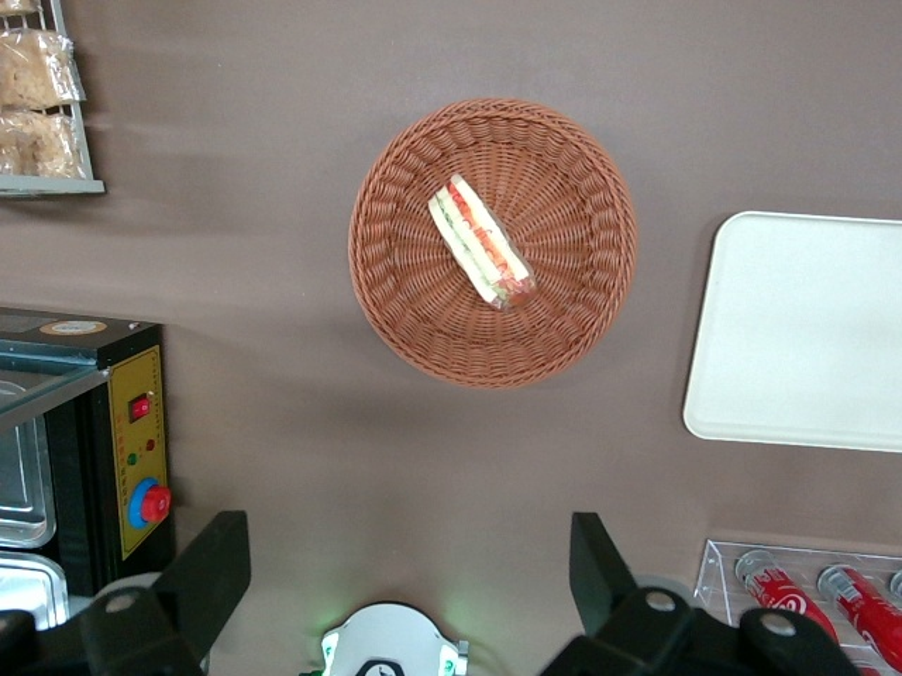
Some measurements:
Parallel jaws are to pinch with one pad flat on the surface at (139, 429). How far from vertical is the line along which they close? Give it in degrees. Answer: 89 degrees
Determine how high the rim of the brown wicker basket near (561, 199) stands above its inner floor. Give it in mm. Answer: 47mm
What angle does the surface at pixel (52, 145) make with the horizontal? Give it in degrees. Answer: 6 degrees
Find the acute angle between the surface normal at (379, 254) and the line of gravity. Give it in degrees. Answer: 56 degrees
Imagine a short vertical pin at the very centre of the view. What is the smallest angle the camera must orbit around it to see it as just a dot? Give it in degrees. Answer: 15 degrees
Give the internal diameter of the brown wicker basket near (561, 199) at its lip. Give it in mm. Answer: 274mm
